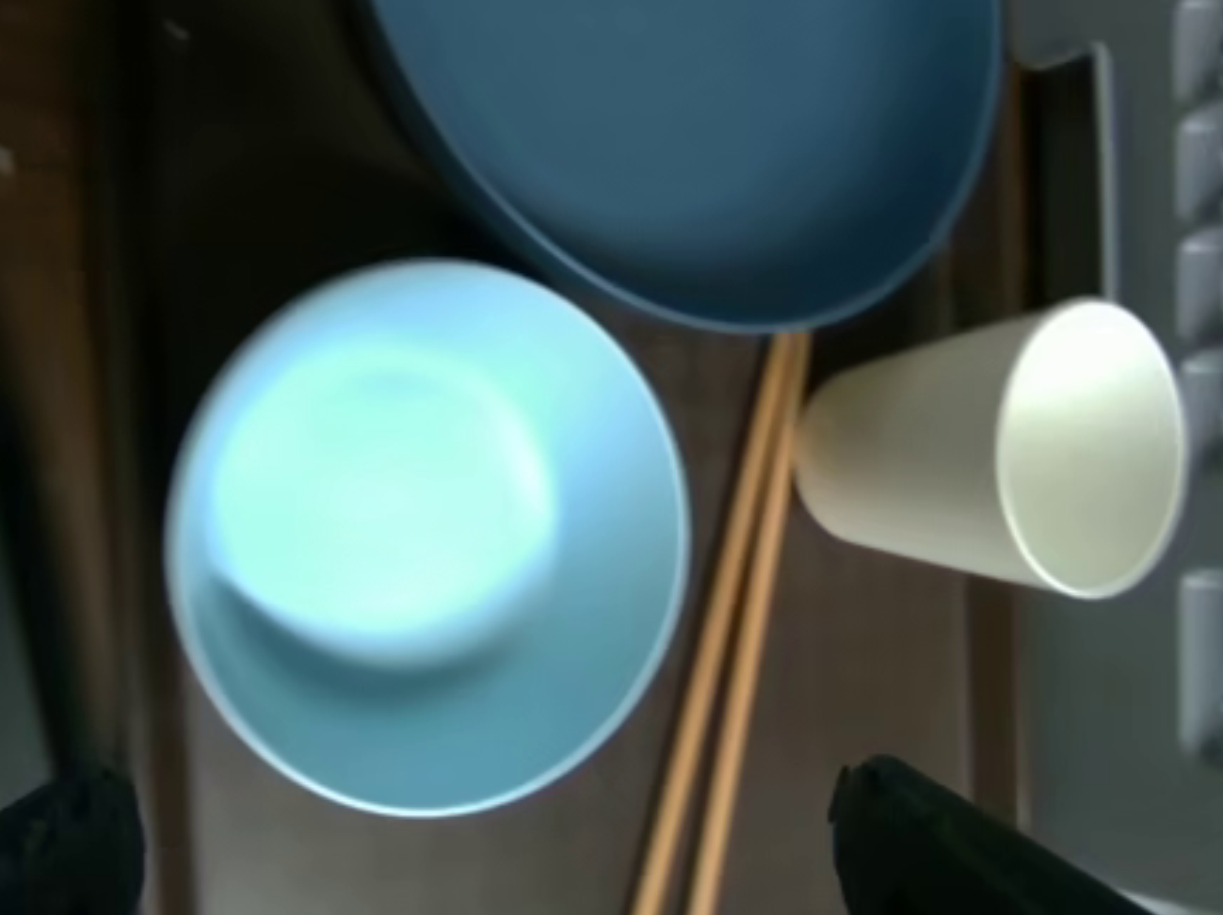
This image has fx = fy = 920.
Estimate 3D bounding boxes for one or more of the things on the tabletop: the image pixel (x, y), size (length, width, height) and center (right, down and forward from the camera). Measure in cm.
1. light blue bowl: [427, 535]; [11.7, 11.5, 4.4]; [-4.5, 1.9, 21.7] cm

